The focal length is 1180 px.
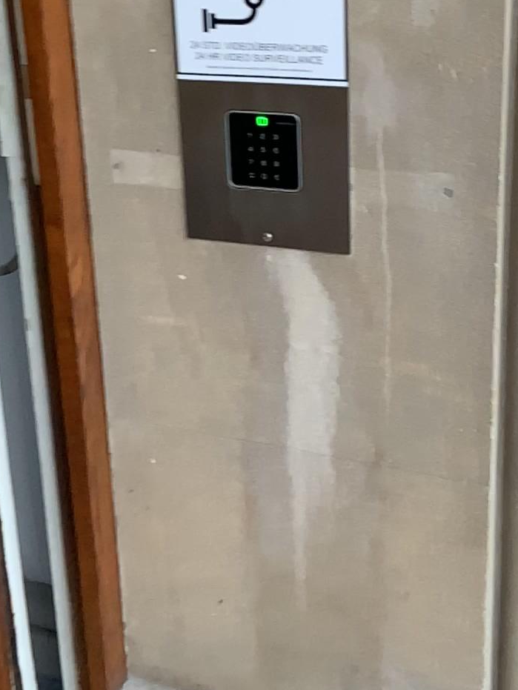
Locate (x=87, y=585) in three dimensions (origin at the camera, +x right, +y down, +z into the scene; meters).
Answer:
(-0.23, 0.32, 1.63)

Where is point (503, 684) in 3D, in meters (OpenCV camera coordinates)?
(0.29, 0.40, 1.44)

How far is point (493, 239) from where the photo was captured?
1.21 meters

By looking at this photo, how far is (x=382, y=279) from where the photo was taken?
4.21 ft

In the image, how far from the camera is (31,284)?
57.3 inches

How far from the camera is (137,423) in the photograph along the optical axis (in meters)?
1.50

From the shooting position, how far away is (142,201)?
137cm

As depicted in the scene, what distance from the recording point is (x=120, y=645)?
1.66 metres

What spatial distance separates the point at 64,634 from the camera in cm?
181

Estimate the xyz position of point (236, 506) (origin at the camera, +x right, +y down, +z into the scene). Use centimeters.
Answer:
(-3, 20, 149)

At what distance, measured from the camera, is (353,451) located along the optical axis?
138cm

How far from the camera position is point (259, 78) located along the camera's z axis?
4.07ft
